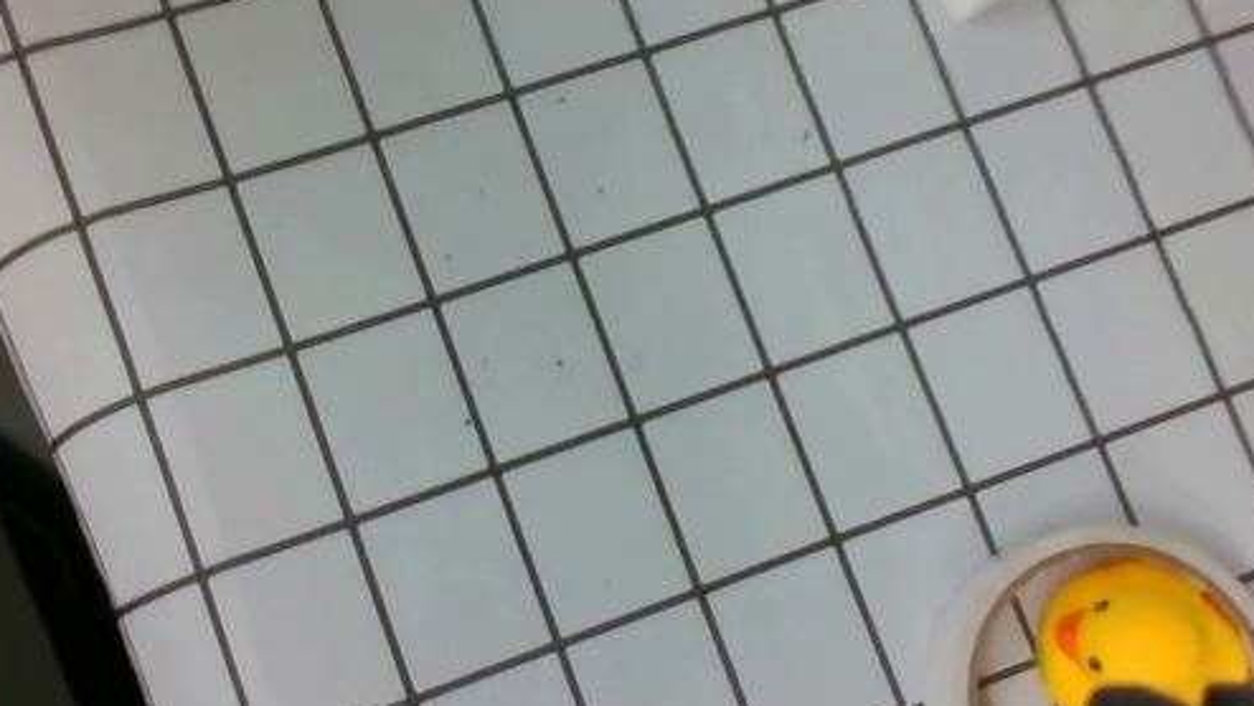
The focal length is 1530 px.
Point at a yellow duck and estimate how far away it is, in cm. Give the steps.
Position in the image: (1128, 631)
Opposite edges: (1037, 653), (1234, 618)
Span in pixels = √((1234 - 1037)² + (653 - 618)²) = 200 px
Real span ≈ 5.3 cm
Distance = focal length · real span / span in pixels = 1530 · 5.3 / 200 = 40.5 cm
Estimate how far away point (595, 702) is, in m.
0.397
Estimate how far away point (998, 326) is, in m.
0.429
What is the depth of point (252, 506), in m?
0.397
